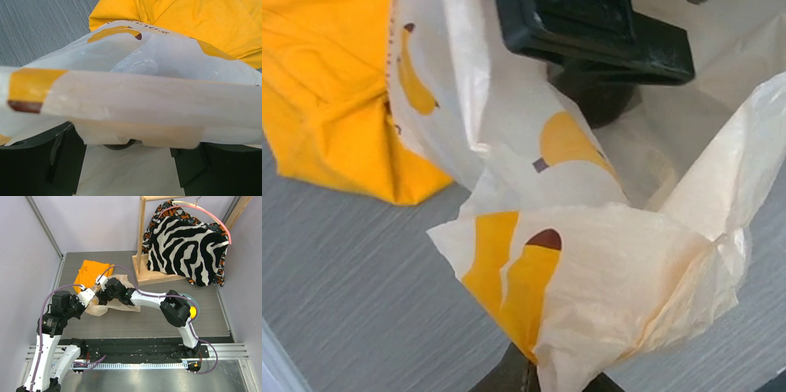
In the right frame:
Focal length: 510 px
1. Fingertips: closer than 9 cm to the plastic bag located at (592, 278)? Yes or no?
yes
